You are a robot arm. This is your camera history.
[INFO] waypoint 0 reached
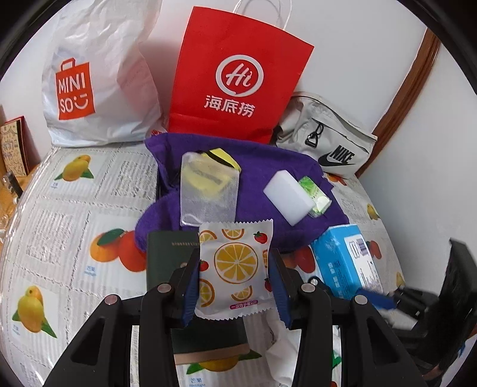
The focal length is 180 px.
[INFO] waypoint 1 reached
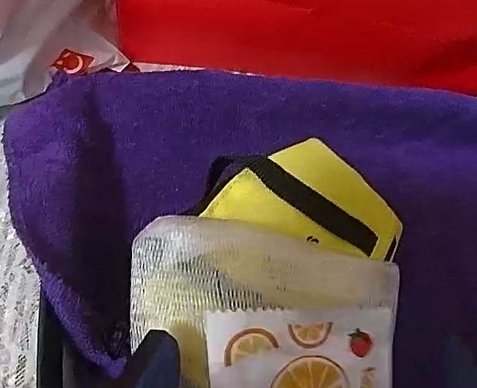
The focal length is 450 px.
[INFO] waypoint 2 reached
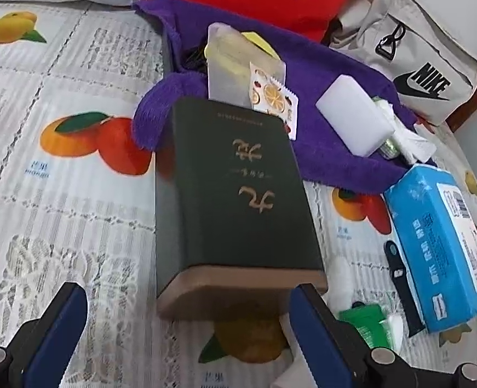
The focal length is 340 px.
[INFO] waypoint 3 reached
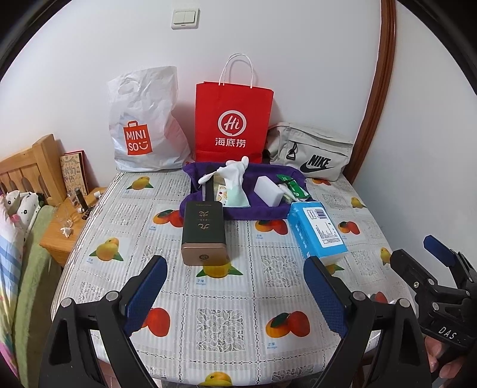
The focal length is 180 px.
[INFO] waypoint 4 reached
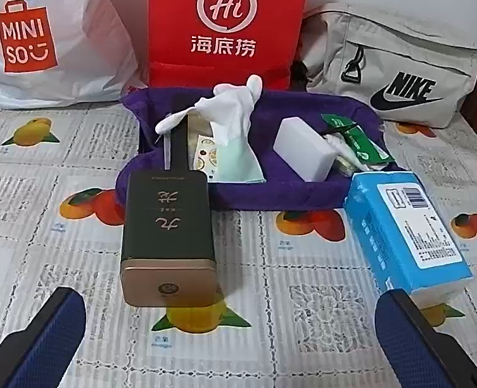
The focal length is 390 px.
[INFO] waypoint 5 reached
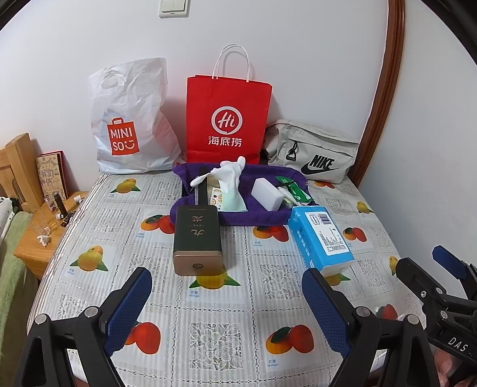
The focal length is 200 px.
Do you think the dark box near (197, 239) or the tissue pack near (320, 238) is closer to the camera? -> The nearer to the camera, of the dark box near (197, 239) and the tissue pack near (320, 238), is the dark box.
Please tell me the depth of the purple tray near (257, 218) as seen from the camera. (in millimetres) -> The range from the camera to the purple tray near (257, 218) is 431 mm.
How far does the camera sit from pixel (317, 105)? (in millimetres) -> Along the camera's viewing axis, pixel (317, 105) is 654 mm out.
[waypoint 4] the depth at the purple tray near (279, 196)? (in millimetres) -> The distance between the lens and the purple tray near (279, 196) is 431 mm.
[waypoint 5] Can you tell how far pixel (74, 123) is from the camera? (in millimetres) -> The camera is separated from pixel (74, 123) by 538 mm.
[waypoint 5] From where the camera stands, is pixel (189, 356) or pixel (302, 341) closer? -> Between pixel (189, 356) and pixel (302, 341), the lens is nearest to pixel (189, 356).
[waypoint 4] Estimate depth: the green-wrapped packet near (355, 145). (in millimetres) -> The range from the camera to the green-wrapped packet near (355, 145) is 494 mm.
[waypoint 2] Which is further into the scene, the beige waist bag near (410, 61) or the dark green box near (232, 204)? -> Of the beige waist bag near (410, 61) and the dark green box near (232, 204), the camera is farther from the beige waist bag.
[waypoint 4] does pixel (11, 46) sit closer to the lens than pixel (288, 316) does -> no
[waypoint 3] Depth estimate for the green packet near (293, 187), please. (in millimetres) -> Along the camera's viewing axis, the green packet near (293, 187) is 500 mm out.
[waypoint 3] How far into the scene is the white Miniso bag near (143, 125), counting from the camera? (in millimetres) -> The range from the camera to the white Miniso bag near (143, 125) is 408 mm.
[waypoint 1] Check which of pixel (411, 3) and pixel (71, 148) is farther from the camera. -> As for pixel (411, 3) and pixel (71, 148), the farther away is pixel (411, 3).
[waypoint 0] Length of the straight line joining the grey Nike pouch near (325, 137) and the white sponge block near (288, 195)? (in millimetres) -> The straight-line distance between the grey Nike pouch near (325, 137) and the white sponge block near (288, 195) is 224 mm.
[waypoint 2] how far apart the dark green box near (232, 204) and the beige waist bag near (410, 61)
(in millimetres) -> As the crow flies, the dark green box near (232, 204) to the beige waist bag near (410, 61) is 451 mm.
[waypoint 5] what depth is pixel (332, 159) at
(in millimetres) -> The range from the camera to pixel (332, 159) is 621 mm.
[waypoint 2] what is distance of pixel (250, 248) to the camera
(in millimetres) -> In camera coordinates, pixel (250, 248) has a depth of 155 mm.
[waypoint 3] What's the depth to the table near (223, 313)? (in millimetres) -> From the lens, the table near (223, 313) is about 277 mm away.
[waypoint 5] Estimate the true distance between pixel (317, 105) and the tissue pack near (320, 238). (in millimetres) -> Taking depth into account, pixel (317, 105) and the tissue pack near (320, 238) are 521 mm apart.
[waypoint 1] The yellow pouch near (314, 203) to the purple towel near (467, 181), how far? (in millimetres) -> In the real scene, the yellow pouch near (314, 203) and the purple towel near (467, 181) are separated by 107 mm, point to point.
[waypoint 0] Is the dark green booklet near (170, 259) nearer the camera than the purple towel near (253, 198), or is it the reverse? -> Depth-wise, of the dark green booklet near (170, 259) and the purple towel near (253, 198), the nearer is the dark green booklet.
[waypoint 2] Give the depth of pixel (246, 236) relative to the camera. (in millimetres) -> Along the camera's viewing axis, pixel (246, 236) is 157 mm out.
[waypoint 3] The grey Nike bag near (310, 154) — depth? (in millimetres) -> The camera is separated from the grey Nike bag near (310, 154) by 577 mm.
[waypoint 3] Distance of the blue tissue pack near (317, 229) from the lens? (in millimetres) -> The blue tissue pack near (317, 229) is at a depth of 367 mm.
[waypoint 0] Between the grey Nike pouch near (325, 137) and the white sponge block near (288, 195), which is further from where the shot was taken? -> When the white sponge block near (288, 195) and the grey Nike pouch near (325, 137) are compared by camera distance, the farther is the grey Nike pouch.
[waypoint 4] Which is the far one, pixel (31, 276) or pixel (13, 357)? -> Between pixel (31, 276) and pixel (13, 357), the object deeper in the scene is pixel (31, 276).
